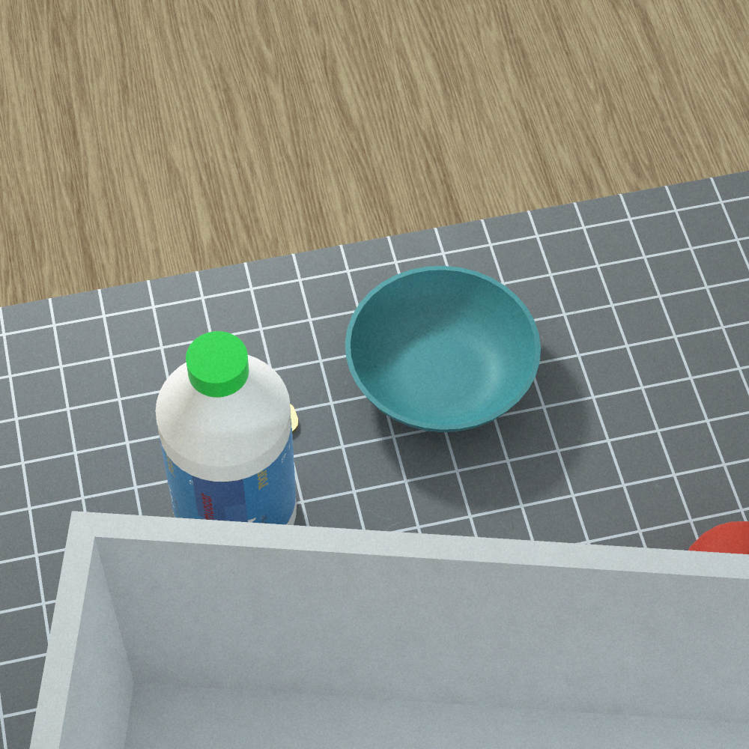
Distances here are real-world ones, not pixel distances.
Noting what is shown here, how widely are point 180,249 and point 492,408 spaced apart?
1.17 metres

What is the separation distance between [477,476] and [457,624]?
0.564 feet

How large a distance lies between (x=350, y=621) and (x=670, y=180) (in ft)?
4.72

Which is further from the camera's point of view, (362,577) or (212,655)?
(212,655)

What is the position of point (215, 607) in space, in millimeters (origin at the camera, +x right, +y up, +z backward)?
(-76, -111, -863)

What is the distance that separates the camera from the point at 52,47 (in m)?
2.32

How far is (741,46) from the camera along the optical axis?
7.637ft

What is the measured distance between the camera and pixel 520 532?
1.00 meters

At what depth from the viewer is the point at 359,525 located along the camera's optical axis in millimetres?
1004

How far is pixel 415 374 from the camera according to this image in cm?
105.2

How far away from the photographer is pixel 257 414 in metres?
0.90

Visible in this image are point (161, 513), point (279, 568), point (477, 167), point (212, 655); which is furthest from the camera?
point (477, 167)

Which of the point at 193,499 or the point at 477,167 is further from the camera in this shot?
the point at 477,167

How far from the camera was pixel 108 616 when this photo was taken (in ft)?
2.81

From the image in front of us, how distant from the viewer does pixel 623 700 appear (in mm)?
926

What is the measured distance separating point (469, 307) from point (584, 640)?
10.37 inches

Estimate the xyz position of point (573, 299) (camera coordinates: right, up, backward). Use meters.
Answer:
(0.119, 0.045, -1.086)

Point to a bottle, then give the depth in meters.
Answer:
[227, 436], 0.892 meters
